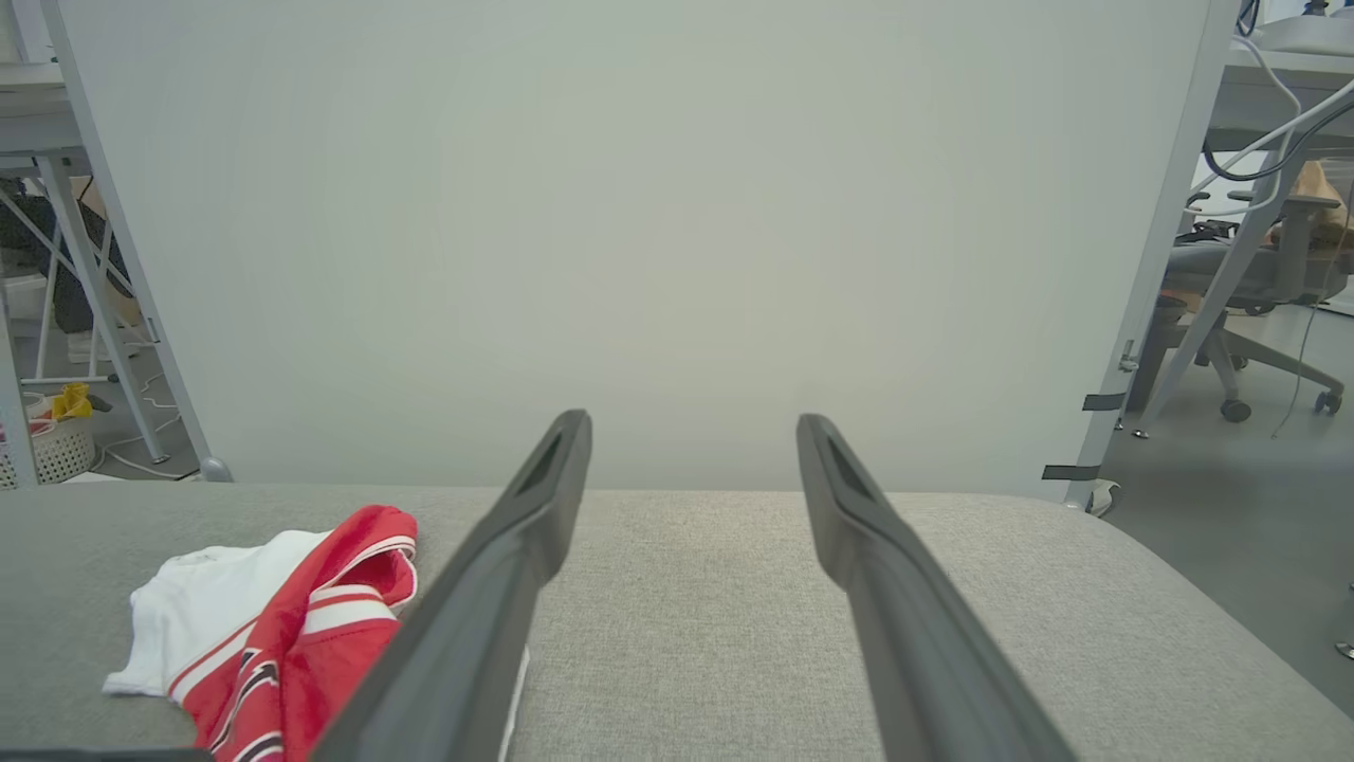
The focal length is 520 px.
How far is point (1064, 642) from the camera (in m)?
0.29
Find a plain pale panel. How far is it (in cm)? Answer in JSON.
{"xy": [636, 213], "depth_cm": 54.9}
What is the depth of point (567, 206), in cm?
55.5
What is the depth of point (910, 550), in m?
0.07
